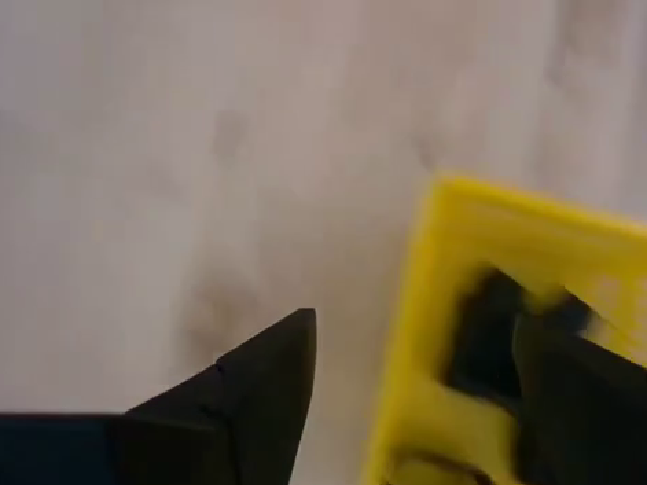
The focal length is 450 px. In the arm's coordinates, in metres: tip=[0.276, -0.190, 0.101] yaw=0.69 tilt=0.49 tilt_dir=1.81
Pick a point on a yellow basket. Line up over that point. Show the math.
Yellow basket: pixel (643, 269)
Where the gripper would land: (344, 310)
Offset right in the picture ≈ 0.117 m
Offset up in the picture ≈ 0.016 m
Picture right, in the arm's axes = (cos(yaw), sin(yaw)) = (cos(0.69), sin(0.69)) = (0.771, 0.637)
Picture up, in the arm's axes = (-sin(yaw), cos(yaw)) = (-0.637, 0.771)
Move = offset right * picture right + offset up * picture up = 0.117 * (0.771, 0.637) + 0.016 * (-0.637, 0.771) = (0.080, 0.087) m
New position = tip + move = (0.276, -0.190) + (0.080, 0.087) = (0.356, -0.103) m
Length of the move = sqrt(0.080^2 + 0.087^2) = 0.118 m
Already lined up (within 0.02 m)? 0.118 >= 0.02, so no
